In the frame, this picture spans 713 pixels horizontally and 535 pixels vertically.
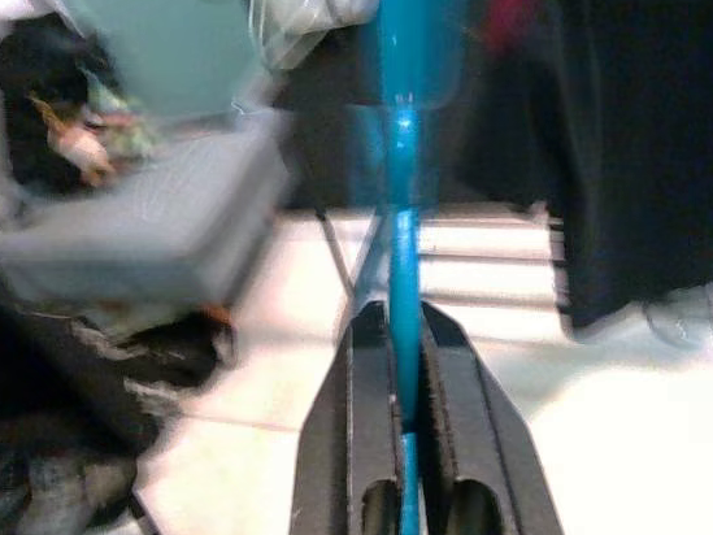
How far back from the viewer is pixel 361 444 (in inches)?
2.72

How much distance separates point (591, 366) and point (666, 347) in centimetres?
13.3

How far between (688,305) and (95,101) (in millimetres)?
1225

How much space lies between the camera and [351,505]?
0.210ft

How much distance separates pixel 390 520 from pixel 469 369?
0.025 m

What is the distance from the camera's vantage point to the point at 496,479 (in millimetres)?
65

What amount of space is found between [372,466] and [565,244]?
649 mm

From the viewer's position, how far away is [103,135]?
3.541ft

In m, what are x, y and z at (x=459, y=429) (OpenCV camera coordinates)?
(0.014, 0.022, 0.072)

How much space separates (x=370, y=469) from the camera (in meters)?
0.067

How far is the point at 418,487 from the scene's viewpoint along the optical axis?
0.268 feet

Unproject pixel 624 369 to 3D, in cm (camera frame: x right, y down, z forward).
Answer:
(46.1, 17.5, 91.9)

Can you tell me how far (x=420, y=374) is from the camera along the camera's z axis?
0.085 metres

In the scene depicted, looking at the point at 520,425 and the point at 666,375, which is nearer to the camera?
the point at 520,425

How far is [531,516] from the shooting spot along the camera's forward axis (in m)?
0.064

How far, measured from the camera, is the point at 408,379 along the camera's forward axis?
3.34 inches

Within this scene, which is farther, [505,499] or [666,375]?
[666,375]

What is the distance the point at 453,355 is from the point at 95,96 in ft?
3.875

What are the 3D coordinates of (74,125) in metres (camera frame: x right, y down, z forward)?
(-0.557, -0.281, 1.034)

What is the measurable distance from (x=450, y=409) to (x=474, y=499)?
0.47 inches
